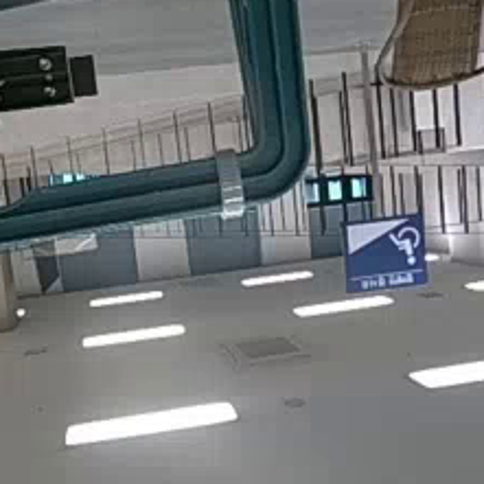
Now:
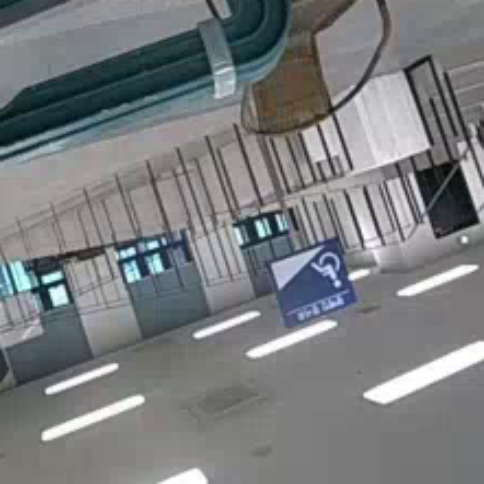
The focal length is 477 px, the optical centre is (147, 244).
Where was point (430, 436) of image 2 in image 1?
[471, 429]
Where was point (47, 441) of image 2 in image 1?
[86, 347]
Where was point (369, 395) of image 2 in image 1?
[415, 376]
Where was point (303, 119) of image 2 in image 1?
[440, 76]
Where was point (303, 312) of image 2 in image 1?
[368, 280]
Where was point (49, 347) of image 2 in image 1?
[100, 263]
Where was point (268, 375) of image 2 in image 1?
[312, 335]
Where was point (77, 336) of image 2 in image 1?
[128, 258]
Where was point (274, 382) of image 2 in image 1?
[318, 343]
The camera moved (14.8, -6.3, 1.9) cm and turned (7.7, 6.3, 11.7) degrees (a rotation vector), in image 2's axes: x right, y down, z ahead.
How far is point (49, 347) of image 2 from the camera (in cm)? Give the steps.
Same point in image 1: (100, 263)
Lens distortion: small
Without the rotation = (100, 263) rotated by (-7.7, -6.3, -11.7) degrees = (57, 343)
Disparity in x = 57 - 49 = 8 px, too small to triangulate
Depth ≈ 782.7 cm
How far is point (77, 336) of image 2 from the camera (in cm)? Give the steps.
Same point in image 1: (128, 258)
Lens distortion: small
Without the rotation = (128, 258) rotated by (-7.7, -6.3, -11.7) degrees = (85, 332)
Disparity in x = 85 - 77 = 8 px, too small to triangulate
Depth ≈ 791.8 cm
